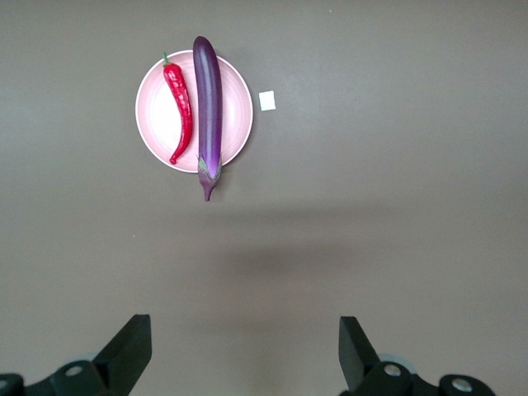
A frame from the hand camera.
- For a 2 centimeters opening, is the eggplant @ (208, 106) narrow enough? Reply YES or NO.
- NO.
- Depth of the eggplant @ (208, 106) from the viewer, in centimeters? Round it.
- 49 centimeters.
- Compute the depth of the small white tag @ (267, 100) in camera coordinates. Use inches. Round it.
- 21 inches.
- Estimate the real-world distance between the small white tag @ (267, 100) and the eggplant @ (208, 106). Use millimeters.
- 109 millimeters.
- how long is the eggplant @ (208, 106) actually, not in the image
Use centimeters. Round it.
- 23 centimeters.
